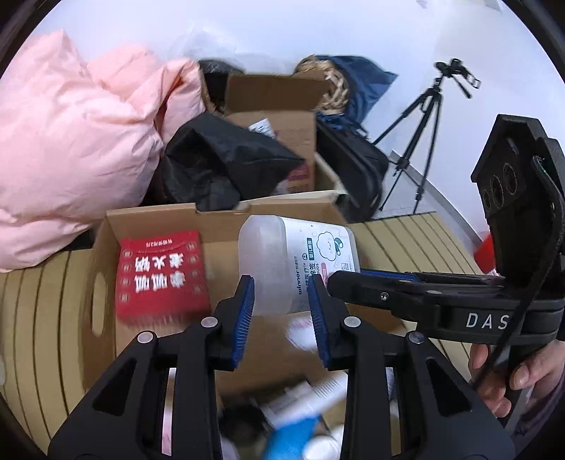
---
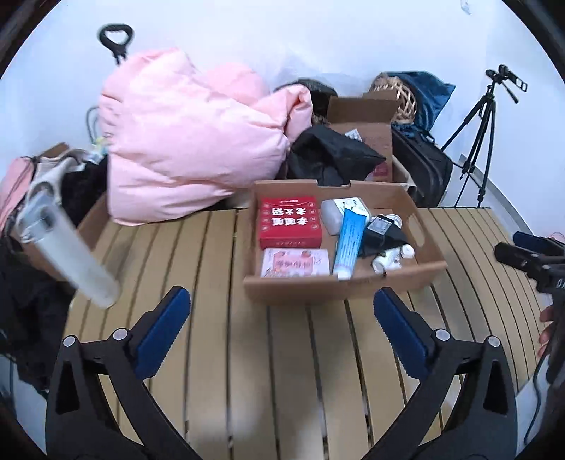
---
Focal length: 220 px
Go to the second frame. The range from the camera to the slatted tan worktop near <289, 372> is 228 millimetres.
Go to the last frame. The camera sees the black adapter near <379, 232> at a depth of 332 millimetres.
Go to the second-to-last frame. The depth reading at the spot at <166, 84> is 223 millimetres.
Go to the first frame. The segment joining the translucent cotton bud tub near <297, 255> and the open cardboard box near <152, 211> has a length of 185 millimetres.
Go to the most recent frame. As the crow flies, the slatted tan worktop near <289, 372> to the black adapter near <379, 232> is 252 millimetres.
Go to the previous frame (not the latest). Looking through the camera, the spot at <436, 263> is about 368 millimetres away.
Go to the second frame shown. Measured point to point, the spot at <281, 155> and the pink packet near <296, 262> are 204 millimetres apart.
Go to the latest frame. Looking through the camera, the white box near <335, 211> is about 364 millimetres away.
